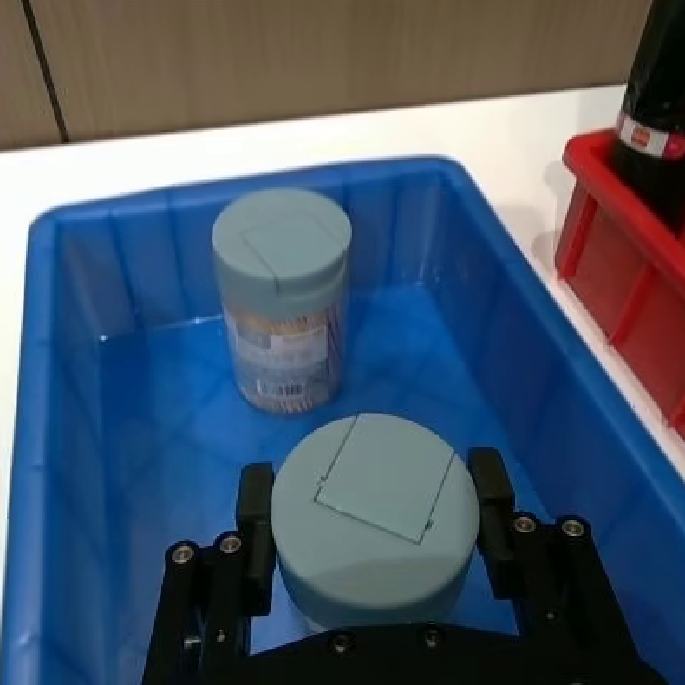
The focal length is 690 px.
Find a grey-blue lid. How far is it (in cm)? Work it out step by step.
Location: (373, 498)
Edge pixels: (272, 525), (477, 511)
Size in pixels = √((477 - 272)² + (525 - 511)²) = 205 px
Actual size ≈ 4.9 cm
Distance from the camera = focal length · actual size / size in pixels = 690 · 4.9 / 205 = 16.5 cm
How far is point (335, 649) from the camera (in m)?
0.134
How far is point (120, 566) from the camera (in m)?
0.227
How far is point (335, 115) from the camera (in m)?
0.461
